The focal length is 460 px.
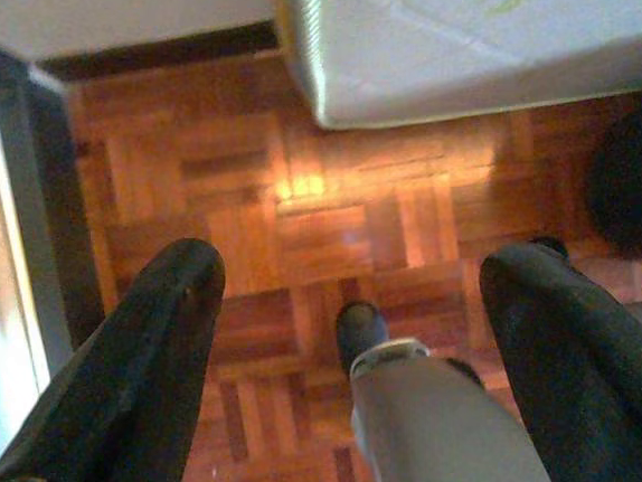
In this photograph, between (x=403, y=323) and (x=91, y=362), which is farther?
(x=403, y=323)

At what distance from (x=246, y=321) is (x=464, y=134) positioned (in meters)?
0.402

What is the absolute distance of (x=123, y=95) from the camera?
0.629 metres

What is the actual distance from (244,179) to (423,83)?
1.022 feet

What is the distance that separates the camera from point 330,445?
650 millimetres

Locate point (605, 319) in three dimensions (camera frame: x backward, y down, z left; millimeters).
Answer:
(-69, 12, -43)

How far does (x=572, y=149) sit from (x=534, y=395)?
645 mm

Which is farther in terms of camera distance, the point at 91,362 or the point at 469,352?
the point at 469,352

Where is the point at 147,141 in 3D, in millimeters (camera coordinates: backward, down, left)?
(-634, -139, 244)

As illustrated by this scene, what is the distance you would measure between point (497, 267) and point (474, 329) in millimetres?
587

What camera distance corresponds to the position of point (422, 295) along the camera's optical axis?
25.25 inches

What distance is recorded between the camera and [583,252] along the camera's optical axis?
640 mm

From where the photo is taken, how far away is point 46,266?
0.565 m

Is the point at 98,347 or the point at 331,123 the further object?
the point at 331,123

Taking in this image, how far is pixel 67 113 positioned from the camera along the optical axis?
62.7cm

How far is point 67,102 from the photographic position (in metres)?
0.626

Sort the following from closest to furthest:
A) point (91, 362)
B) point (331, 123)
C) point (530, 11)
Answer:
point (91, 362)
point (530, 11)
point (331, 123)

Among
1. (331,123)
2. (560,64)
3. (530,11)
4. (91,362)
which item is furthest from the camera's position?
(331,123)

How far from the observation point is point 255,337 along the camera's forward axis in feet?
2.120

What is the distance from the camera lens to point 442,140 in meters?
0.632

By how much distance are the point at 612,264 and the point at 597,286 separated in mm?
669

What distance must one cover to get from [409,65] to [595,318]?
322 mm

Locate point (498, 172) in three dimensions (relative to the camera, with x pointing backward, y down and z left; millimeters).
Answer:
(-632, -94, -245)
